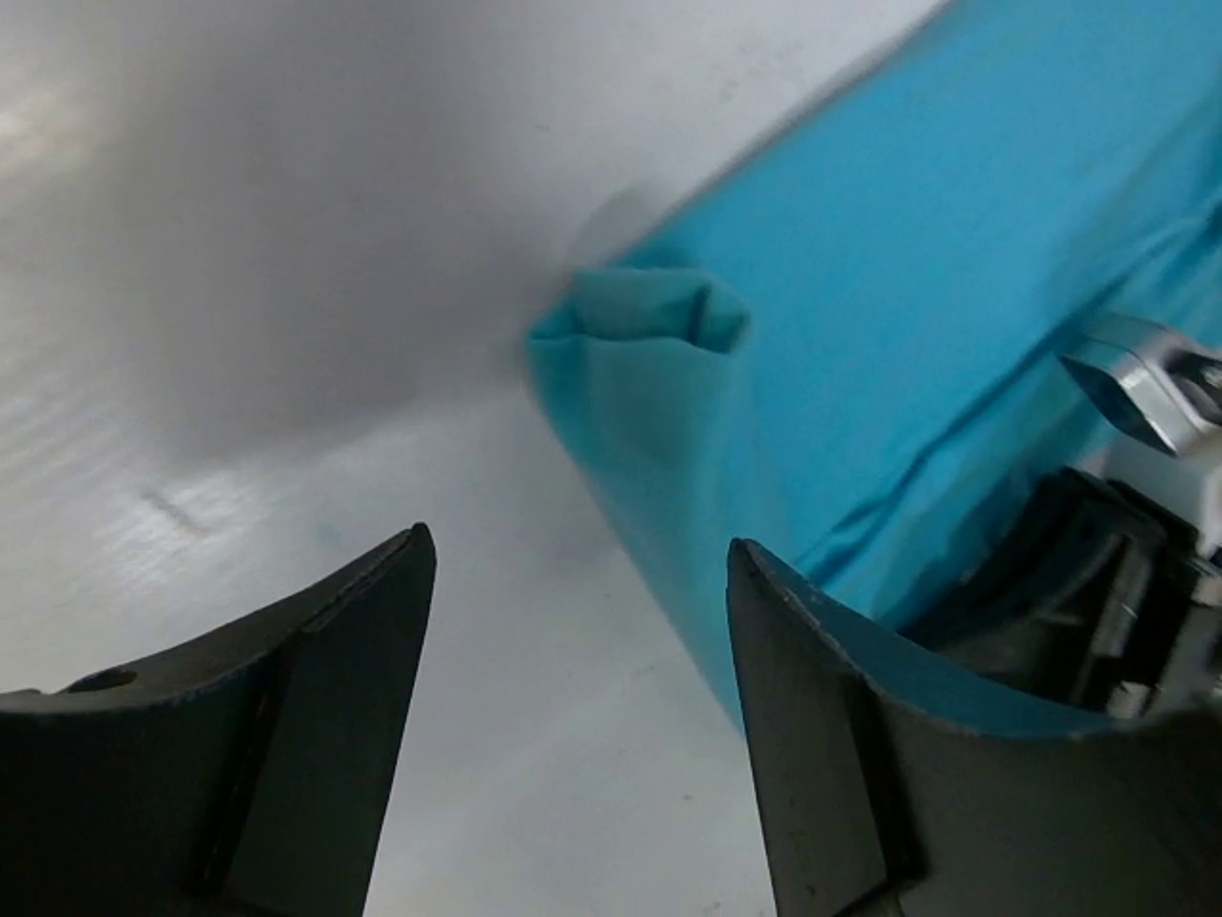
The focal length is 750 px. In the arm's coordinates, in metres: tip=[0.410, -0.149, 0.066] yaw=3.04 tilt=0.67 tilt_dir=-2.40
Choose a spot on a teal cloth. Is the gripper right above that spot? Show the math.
Teal cloth: at (812, 371)
Spot straight below the gripper: (490, 458)
Gap right in the picture ≈ 0.103 m
Gap up in the picture ≈ 0.012 m
Picture right, in the arm's axes = (cos(yaw), sin(yaw)) = (cos(3.04), sin(3.04)) = (-0.995, 0.101)
Picture up, in the arm's axes = (-sin(yaw), cos(yaw)) = (-0.101, -0.995)
Move = gap right · picture right + gap up · picture up = 0.103 · (-0.995, 0.101) + 0.012 · (-0.101, -0.995) = (-0.104, -0.002) m
Goal = tip + move = (0.410, -0.149) + (-0.104, -0.002) = (0.306, -0.151) m
Length of the move = √((-0.104)² + (-0.002)²) = 0.104 m
Lined up (within 0.02 m)? 0.104 ≥ 0.02, so no
